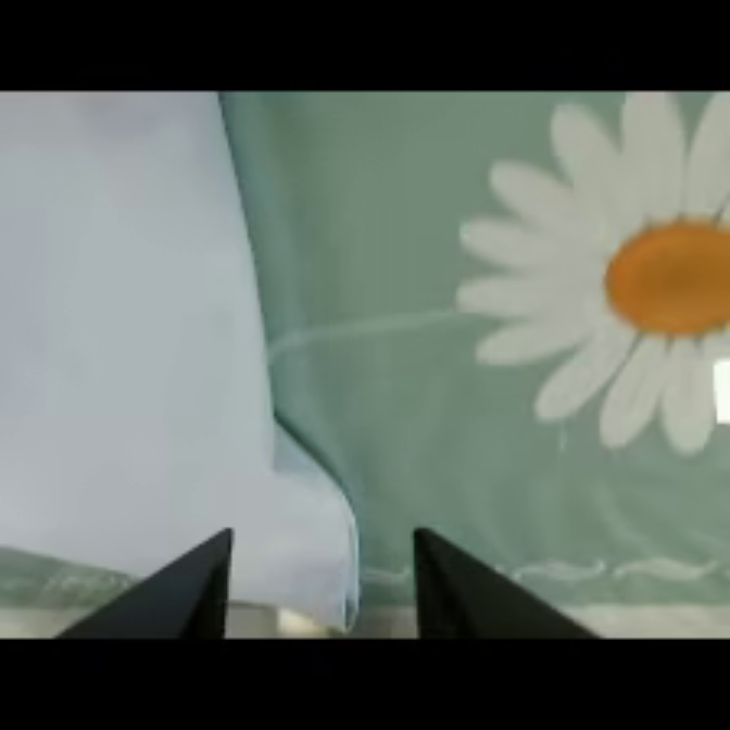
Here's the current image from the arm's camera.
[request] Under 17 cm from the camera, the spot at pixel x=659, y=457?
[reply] no
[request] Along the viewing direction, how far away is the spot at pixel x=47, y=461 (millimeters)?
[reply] 337
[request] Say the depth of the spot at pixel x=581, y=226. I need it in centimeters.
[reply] 21.4
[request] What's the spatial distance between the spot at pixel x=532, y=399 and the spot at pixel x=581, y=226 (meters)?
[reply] 0.062
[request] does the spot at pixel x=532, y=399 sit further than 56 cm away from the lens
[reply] no
